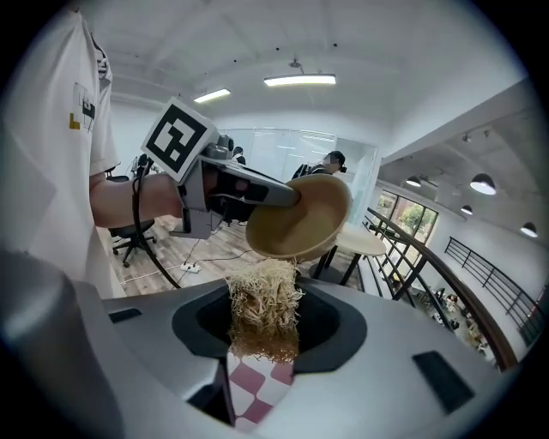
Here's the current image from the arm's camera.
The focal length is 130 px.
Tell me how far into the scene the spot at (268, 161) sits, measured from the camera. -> ~340.3 cm
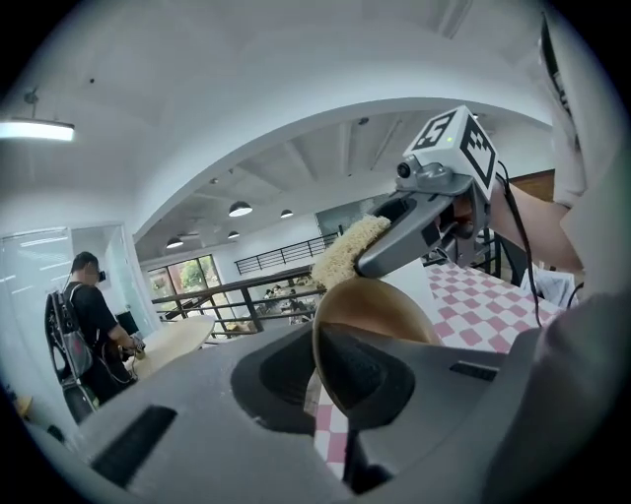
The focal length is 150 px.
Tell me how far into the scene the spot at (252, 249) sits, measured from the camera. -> ~750.3 cm
